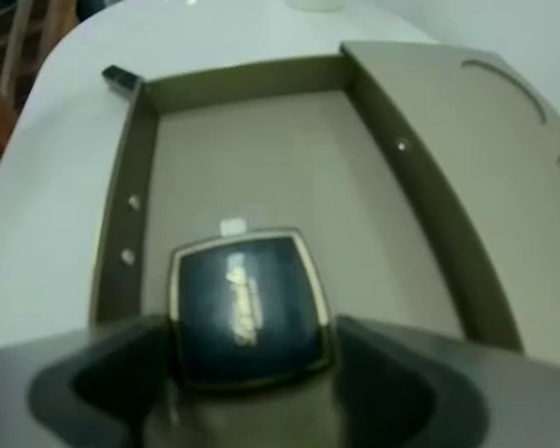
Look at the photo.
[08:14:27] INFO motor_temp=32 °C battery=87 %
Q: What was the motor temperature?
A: 32 °C
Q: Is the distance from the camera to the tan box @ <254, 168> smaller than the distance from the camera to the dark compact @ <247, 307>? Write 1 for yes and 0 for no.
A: 0
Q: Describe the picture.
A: A gripper is at a dark, gold-rimmed square object with gold lettering, over an open tan box on a white surface.
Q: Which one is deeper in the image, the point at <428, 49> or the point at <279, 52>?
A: the point at <279, 52>
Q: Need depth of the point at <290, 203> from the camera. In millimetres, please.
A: 153 millimeters
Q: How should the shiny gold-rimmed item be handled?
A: Grip it gently by its sides so the glossy surface isn't scratched.
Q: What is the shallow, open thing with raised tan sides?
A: A box or tray
